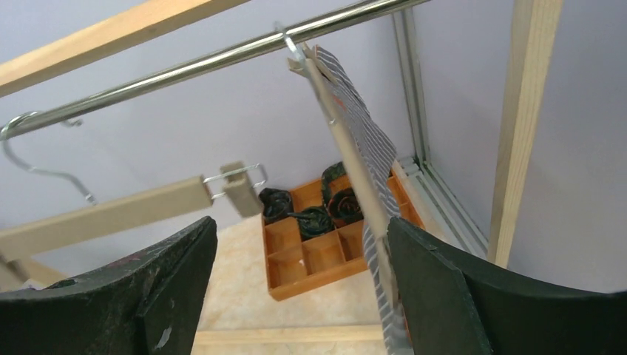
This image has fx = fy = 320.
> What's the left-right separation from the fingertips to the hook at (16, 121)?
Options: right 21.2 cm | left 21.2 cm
left 21.2 cm
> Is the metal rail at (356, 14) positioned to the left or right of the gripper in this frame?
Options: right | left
right
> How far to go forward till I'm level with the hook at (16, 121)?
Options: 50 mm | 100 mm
100 mm
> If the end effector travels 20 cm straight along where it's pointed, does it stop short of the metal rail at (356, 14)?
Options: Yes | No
No
